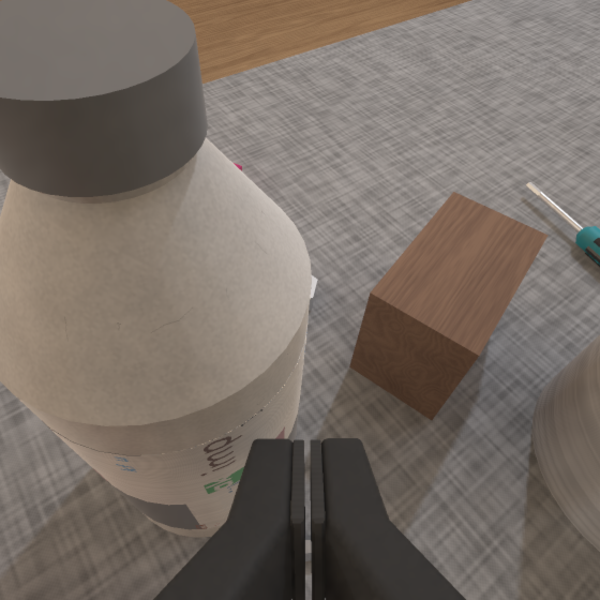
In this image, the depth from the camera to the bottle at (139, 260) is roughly seven centimetres.
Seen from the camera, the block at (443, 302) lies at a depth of fifteen centimetres.
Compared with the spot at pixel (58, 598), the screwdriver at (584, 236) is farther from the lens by ten centimetres.
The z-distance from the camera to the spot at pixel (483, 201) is twenty-seven centimetres.
